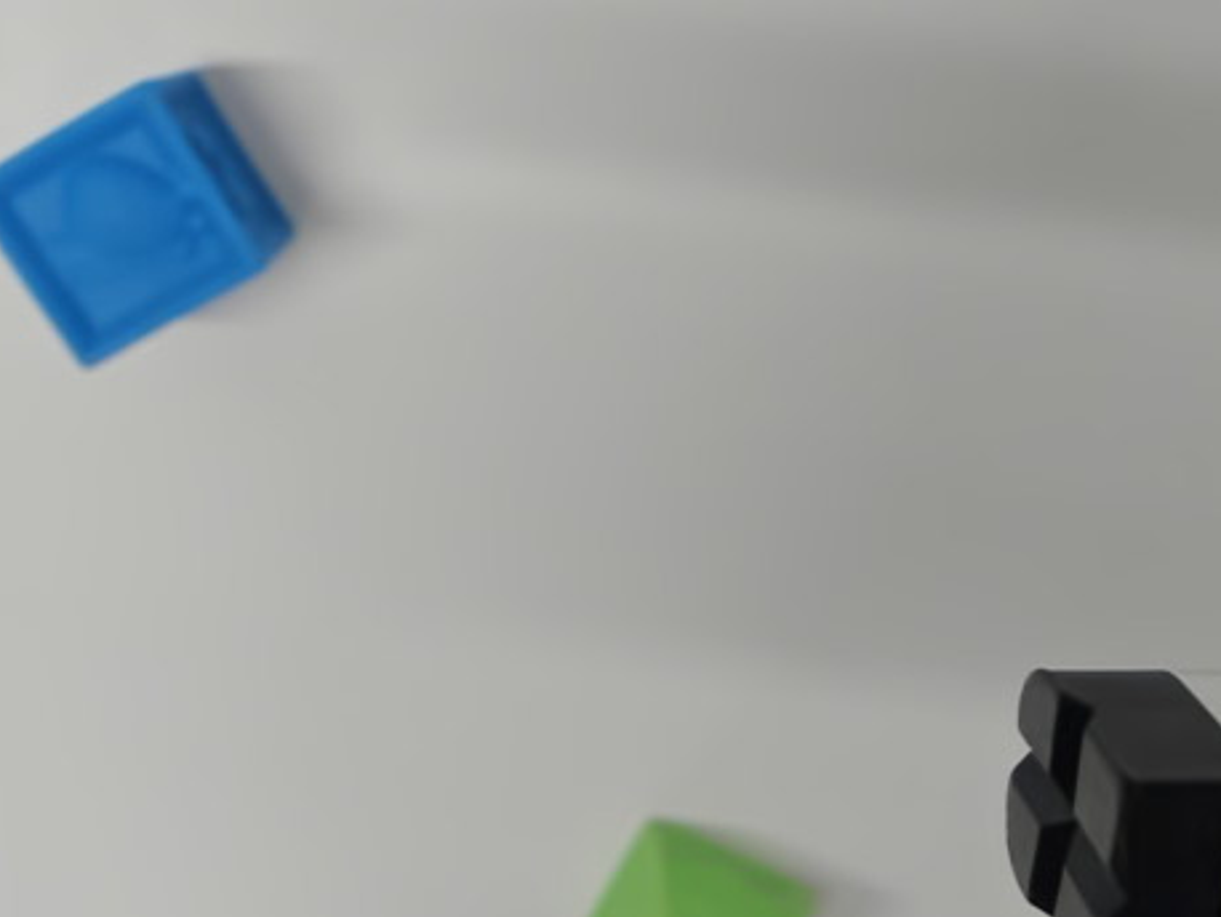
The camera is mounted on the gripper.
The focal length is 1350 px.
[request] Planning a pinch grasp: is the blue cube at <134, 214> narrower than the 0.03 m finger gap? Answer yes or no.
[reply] no
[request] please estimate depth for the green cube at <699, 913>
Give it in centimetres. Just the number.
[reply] 39.0
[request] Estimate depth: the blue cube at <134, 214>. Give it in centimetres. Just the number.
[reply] 33.9
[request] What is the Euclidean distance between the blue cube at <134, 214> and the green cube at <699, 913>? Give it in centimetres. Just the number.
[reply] 25.1
